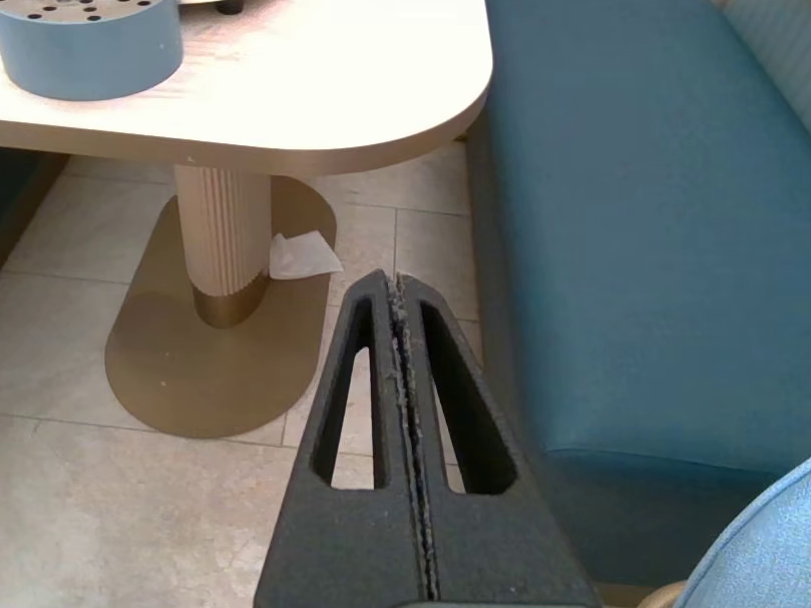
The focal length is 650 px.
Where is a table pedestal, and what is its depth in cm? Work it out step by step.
Position in the image: (215, 333)
Edges: (129, 291), (323, 320)
Apparent size = √((323 − 129)² + (320 − 291)²) = 196 px
Actual size ≈ 37.9 cm
Distance from the camera = focal length × actual size ÷ apparent size = 650 × 37.9 ÷ 196 = 125.7 cm
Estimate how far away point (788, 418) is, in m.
0.630
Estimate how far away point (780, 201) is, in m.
0.846
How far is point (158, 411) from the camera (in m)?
1.068
